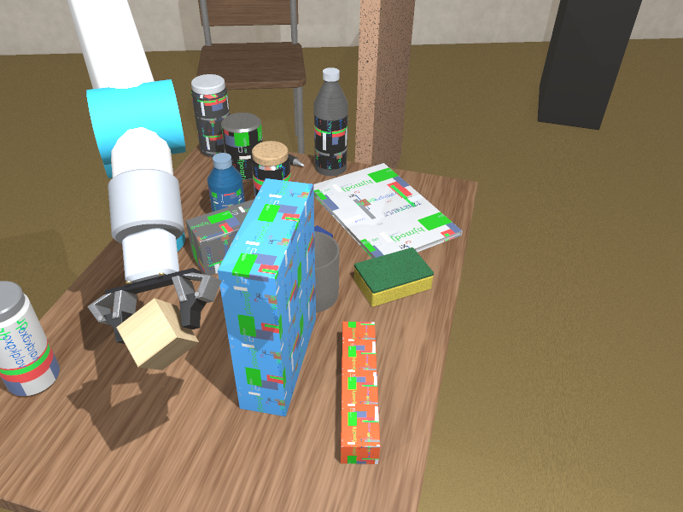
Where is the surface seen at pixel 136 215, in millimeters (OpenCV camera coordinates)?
(-192, -38, 557)

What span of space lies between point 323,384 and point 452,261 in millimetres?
325

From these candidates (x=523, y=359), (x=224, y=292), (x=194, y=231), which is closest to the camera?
(x=224, y=292)

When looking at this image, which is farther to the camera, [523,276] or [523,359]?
[523,276]

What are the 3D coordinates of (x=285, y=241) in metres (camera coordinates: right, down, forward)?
(-0.060, -0.015, 0.642)

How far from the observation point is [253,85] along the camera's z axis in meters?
2.37

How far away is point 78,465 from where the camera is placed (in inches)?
27.59

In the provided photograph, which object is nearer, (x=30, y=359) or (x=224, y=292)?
(x=224, y=292)

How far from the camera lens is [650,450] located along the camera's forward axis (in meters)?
1.67

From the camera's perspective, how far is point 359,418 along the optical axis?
2.331ft

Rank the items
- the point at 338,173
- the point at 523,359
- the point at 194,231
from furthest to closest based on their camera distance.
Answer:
the point at 523,359 → the point at 338,173 → the point at 194,231

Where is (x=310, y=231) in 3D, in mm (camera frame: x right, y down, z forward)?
(-39, -30, 748)

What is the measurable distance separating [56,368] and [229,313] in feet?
0.99

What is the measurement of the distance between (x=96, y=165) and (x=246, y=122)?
1.89 metres

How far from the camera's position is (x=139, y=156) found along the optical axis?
0.58 meters

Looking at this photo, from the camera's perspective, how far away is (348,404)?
0.73 metres

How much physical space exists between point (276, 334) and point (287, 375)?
93 millimetres

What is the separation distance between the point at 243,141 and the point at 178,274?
586 millimetres

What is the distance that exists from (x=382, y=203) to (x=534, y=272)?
1.32 meters

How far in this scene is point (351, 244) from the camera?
1.02 m

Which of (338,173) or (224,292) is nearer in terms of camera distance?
(224,292)

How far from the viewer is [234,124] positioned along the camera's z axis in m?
1.10

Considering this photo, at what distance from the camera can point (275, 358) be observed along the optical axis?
26.88 inches
